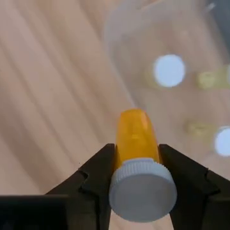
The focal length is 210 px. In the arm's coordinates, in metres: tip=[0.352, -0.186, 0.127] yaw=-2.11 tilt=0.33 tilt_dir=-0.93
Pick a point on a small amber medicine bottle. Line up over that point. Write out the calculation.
Small amber medicine bottle: at (135, 133)
Spot straight below the gripper: (139, 150)
Error right in the image ≈ -0.003 m
Error up in the image ≈ 0.010 m
Image right, in the arm's axes = (cos(yaw), sin(yaw)) = (cos(-2.11), sin(-2.11)) = (-0.513, -0.858)
Image up, in the arm's axes = (-sin(yaw), cos(yaw)) = (0.858, -0.513)
Move = error right × image right + error up × image up = -0.003 × (-0.513, -0.858) + 0.010 × (0.858, -0.513) = (0.010, -0.003) m
New position = tip + move = (0.352, -0.186) + (0.010, -0.003) = (0.362, -0.189) m
Distance to move = √(0.010² + (-0.003)²) = 0.010 m
Lined up already (within 0.02 m)? 0.010 < 0.02, so yes
